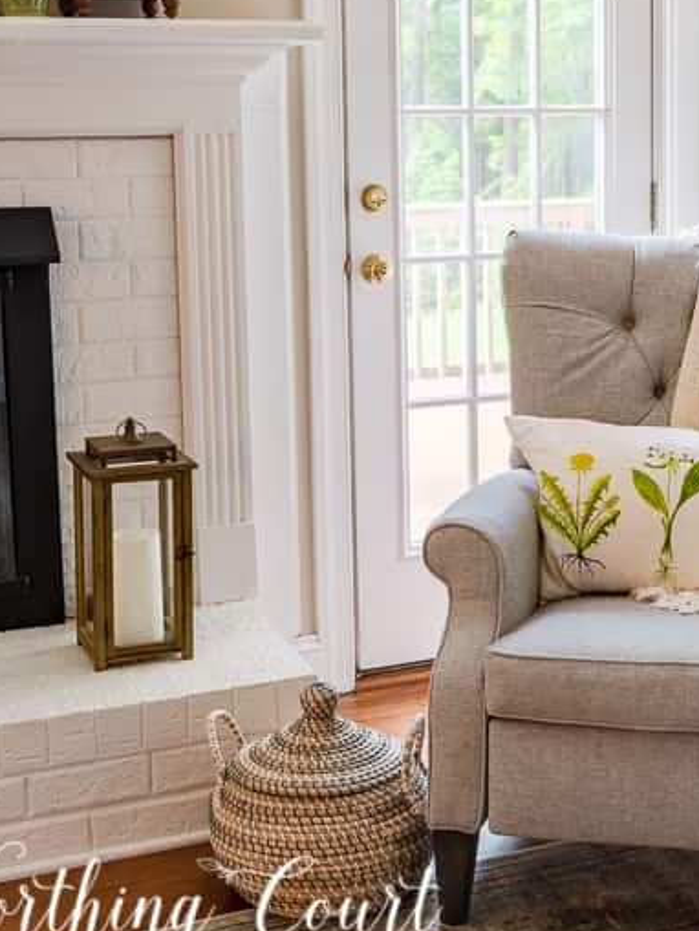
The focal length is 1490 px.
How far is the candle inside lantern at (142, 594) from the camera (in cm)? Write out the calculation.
Edge pixels: (139, 528), (138, 646)
Physical span ≈ 20.5 cm
Apparent span = √((139 - 138)² + (646 - 528)²) = 118 px
Distance from the camera = focal length × physical span / apparent span = 1490 × 20.5 / 118 = 258.9 cm
